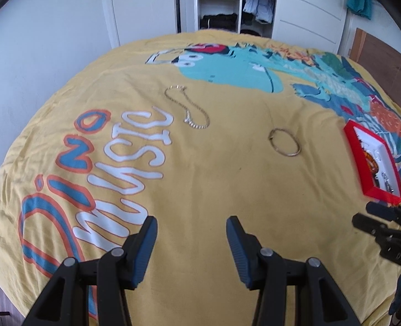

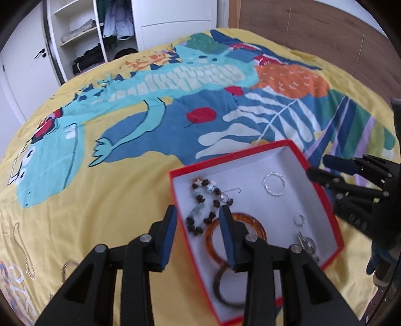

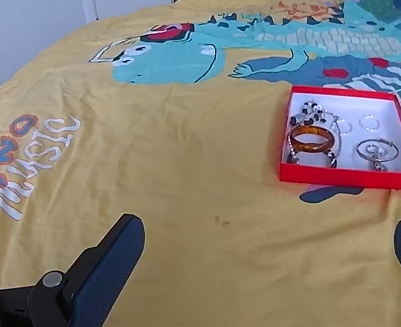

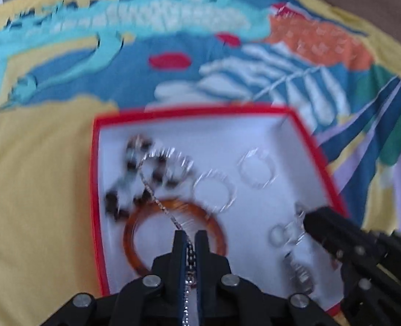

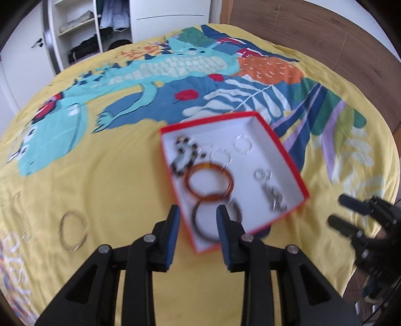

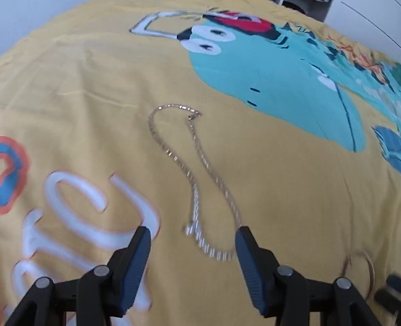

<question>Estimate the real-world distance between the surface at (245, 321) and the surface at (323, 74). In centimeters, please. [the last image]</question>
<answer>It's about 45 cm.</answer>
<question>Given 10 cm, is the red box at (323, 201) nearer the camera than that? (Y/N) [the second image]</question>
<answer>N</answer>
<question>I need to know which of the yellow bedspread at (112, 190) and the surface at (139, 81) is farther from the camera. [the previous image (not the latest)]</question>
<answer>The surface at (139, 81), by depth.</answer>
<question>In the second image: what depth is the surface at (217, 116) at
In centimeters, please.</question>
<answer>About 31 cm from the camera.</answer>
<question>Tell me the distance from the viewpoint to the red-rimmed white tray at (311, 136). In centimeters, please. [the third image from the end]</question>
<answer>Somewhere near 21 cm.</answer>
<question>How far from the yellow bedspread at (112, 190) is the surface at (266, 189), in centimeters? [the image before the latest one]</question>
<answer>Close to 26 cm.</answer>
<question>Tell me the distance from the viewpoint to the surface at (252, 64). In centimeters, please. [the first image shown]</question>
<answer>52 cm.</answer>
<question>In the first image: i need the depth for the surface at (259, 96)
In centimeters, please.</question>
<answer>The surface at (259, 96) sits about 38 cm away.</answer>
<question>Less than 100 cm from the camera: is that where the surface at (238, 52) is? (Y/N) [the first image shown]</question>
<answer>Y</answer>
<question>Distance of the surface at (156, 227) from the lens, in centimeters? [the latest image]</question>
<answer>Its depth is about 15 cm.</answer>
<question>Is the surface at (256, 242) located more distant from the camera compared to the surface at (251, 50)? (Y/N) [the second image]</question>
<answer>N</answer>
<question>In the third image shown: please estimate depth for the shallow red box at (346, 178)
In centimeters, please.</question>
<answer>About 37 cm.</answer>
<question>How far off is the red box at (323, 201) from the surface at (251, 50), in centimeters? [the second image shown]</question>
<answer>Just about 63 cm.</answer>
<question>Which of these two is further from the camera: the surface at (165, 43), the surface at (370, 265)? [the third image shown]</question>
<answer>The surface at (165, 43) is the more distant one.</answer>
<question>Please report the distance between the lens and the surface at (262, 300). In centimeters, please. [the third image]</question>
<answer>The surface at (262, 300) sits about 29 cm away.</answer>
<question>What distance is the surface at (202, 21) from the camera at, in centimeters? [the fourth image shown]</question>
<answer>Somewhere near 40 cm.</answer>
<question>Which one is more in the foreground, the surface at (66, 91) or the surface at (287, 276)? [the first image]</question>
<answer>The surface at (287, 276) sits closer.</answer>
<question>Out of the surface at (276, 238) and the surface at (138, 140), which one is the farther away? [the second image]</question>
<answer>I'd go with the surface at (138, 140).</answer>
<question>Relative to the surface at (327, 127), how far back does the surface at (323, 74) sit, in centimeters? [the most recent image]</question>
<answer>by 10 cm</answer>
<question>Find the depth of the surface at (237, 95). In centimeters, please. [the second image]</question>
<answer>Its depth is about 36 cm.</answer>
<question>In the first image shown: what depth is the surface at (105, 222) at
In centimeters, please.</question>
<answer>It's about 18 cm away.</answer>
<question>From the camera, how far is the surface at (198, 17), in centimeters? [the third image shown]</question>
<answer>Roughly 102 cm.</answer>
